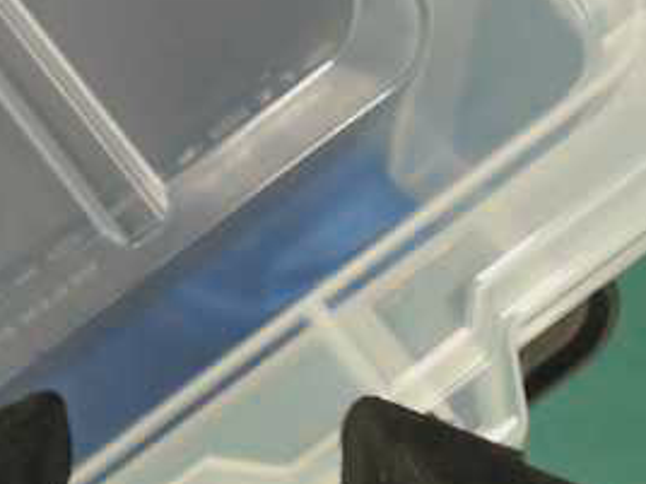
Query: Which one is closer up, pixel (78,234) or pixel (333,456)?
[a] pixel (78,234) [b] pixel (333,456)
Result: b
Query: Give me the depth of pixel (324,340).
[a] 18.2 cm [b] 31.5 cm
Result: a
Query: What margin of depth does pixel (44,311) have over pixel (444,367)?
[a] 7.1 cm [b] 4.0 cm
Result: b
Query: Pixel (567,102) is how far from the camera?
[a] 18.9 cm [b] 8.7 cm [c] 12.8 cm
Result: a
Query: Depth reading at pixel (59,184)?
[a] 22.5 cm [b] 43.8 cm
Result: a
Query: Pixel (444,367) is how far from pixel (324,340)?
Result: 1.5 cm.
